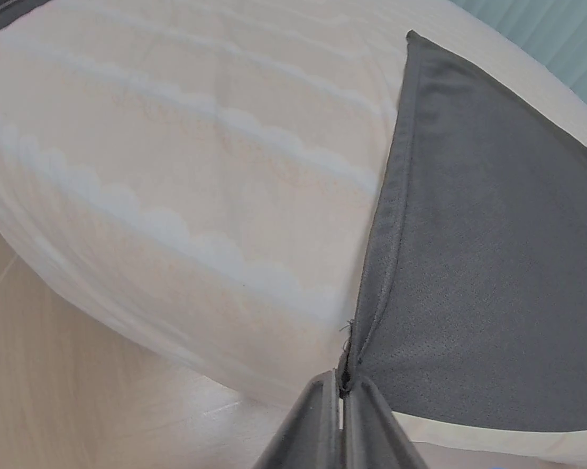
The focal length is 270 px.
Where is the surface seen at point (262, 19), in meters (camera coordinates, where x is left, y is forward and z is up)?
(0.041, 0.246, 0.225)

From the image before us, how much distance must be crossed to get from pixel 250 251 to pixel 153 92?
125mm

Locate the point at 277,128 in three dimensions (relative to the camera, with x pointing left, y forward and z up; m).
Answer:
(0.011, 0.161, 0.064)

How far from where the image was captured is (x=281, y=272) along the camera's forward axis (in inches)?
4.95

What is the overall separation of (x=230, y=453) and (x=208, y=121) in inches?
20.87

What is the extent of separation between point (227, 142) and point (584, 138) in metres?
0.736

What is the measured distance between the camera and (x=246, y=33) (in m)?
0.221

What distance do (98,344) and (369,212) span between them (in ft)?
1.795

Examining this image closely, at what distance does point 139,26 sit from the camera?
0.644 feet

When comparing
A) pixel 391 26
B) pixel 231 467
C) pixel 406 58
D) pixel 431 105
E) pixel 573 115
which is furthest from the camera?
pixel 573 115

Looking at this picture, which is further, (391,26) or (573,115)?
(573,115)

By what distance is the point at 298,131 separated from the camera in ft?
0.535

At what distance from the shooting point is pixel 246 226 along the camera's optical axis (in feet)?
0.426

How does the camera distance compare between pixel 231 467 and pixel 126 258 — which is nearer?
pixel 126 258

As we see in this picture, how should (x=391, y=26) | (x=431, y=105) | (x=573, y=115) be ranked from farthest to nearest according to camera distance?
1. (x=573, y=115)
2. (x=391, y=26)
3. (x=431, y=105)

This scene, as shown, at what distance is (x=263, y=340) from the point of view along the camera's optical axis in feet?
0.409

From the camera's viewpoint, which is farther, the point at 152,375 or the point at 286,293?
the point at 152,375

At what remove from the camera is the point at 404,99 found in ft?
0.674

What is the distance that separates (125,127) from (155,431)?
489mm

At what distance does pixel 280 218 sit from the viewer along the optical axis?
134 millimetres

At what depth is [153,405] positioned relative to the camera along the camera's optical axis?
0.413 meters

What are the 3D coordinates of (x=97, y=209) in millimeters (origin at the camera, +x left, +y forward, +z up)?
(101, 127, 13)

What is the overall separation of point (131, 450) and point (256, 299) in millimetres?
494
